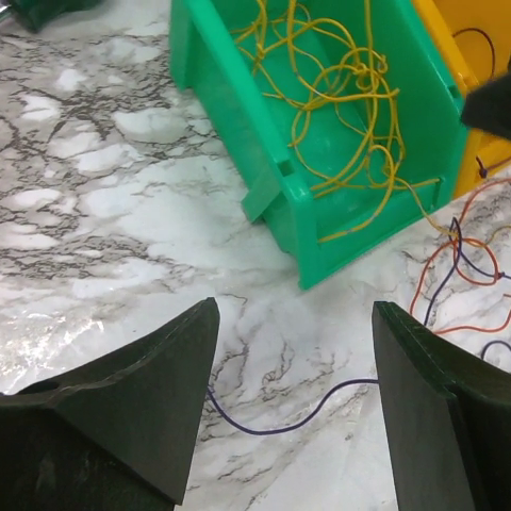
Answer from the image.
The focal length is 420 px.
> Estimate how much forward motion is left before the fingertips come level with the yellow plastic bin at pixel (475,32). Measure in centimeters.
24.8 cm
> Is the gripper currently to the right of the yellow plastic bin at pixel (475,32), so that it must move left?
No
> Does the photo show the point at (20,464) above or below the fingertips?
Below
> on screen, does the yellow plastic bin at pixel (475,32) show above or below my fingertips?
Above
